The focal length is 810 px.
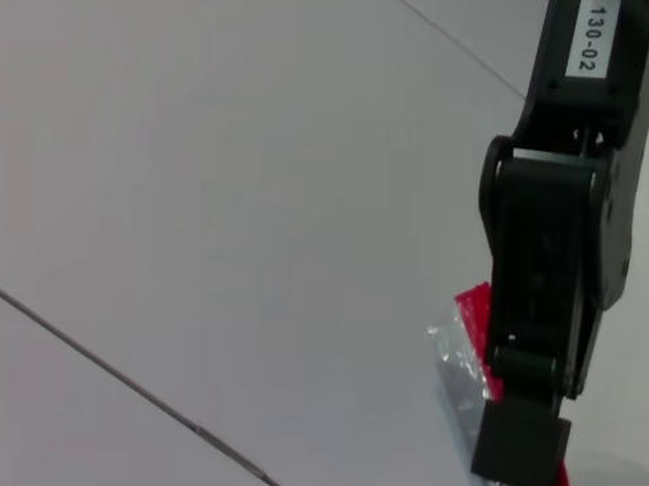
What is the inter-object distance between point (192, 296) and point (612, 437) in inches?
8.82

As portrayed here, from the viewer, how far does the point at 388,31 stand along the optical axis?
563 millimetres

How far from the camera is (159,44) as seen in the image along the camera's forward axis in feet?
1.596

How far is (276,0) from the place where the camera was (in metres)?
0.533

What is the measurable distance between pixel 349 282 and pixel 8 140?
208mm

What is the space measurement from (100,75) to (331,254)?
0.558 feet

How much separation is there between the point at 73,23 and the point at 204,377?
0.215 m

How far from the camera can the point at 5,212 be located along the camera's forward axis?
41.7 centimetres

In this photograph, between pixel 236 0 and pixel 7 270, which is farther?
pixel 236 0

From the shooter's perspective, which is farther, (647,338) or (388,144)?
(388,144)

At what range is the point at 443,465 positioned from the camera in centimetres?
48.8

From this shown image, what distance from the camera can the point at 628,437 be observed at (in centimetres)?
36.3

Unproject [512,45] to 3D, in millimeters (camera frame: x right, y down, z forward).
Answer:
(141, -149, 606)

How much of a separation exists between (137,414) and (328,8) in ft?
0.972

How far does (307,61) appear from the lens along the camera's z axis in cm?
53.0

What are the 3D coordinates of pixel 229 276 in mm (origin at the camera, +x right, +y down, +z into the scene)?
(-54, 19, 461)

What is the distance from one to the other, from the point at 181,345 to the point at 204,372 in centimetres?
1.9

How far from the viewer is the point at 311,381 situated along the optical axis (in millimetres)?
465

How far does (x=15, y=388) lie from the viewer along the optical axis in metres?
0.391

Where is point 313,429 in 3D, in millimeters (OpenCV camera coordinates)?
(-6, 104, 458)
